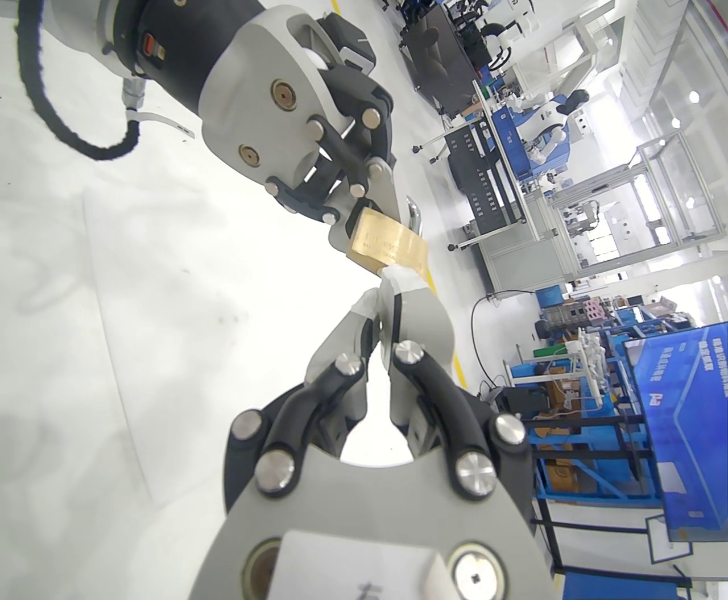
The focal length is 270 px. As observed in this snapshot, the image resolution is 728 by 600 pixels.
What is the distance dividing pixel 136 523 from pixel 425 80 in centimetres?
493.6

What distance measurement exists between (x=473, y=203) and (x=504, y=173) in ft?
1.274

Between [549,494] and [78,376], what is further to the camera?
[549,494]

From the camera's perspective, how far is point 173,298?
276 mm

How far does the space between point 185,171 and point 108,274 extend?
0.154m

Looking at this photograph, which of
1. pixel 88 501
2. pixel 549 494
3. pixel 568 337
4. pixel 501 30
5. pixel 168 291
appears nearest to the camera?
pixel 88 501

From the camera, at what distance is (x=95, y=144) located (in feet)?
0.834

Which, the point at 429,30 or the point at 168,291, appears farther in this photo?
the point at 429,30

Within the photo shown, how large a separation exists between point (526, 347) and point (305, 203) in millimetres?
4585

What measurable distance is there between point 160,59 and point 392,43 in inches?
195.92

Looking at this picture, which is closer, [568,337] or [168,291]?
[168,291]

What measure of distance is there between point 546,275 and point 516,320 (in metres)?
1.296

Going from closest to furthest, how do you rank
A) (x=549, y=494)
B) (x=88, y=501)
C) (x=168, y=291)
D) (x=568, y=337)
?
(x=88, y=501), (x=168, y=291), (x=549, y=494), (x=568, y=337)

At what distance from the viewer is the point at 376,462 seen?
41.1cm

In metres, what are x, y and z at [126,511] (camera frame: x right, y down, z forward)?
(-0.202, 0.186, 0.206)

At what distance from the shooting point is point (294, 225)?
41.9 cm

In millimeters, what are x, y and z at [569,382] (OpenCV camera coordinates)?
(2144, 946, 2747)

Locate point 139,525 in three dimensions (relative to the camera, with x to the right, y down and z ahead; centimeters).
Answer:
(-19.3, 20.1, 20.9)

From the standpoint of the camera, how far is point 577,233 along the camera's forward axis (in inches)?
105.22

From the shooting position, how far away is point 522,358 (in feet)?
11.792

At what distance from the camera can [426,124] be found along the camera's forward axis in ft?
11.983

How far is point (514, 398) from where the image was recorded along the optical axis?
2083mm

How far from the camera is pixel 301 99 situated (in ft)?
0.350
